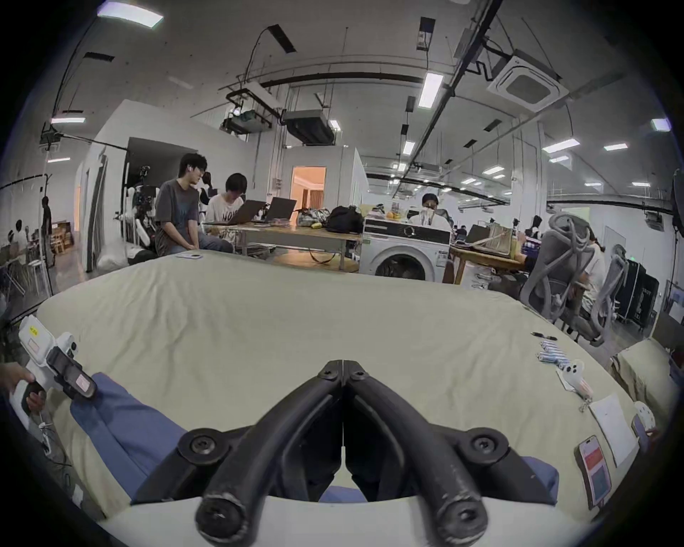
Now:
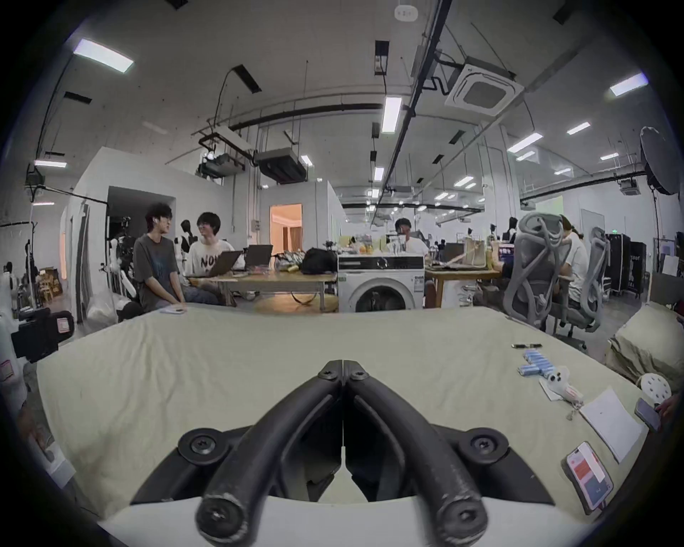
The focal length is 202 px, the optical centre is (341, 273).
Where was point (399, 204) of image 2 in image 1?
[424, 182]
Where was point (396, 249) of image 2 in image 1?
[424, 221]
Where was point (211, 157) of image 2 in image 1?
[237, 113]
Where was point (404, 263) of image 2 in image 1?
[430, 236]
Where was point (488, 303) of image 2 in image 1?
[506, 291]
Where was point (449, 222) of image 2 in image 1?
[471, 209]
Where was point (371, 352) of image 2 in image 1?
[397, 314]
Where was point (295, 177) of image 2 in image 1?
[322, 139]
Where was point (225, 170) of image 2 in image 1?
[251, 127]
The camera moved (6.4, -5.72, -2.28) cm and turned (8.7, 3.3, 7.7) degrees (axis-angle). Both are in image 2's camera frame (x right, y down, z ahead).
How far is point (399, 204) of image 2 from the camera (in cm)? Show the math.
In image 1: (424, 182)
Lens distortion: too large to triangulate
Estimated depth: about 754.2 cm
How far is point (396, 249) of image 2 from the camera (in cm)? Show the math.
In image 1: (424, 221)
Lens distortion: small
Without the rotation = (424, 221) rotated by (-8.7, -3.3, -7.7) degrees = (403, 244)
Disparity in x = 403 - 396 = 7 px, too small to triangulate
Estimated depth: about 138.6 cm
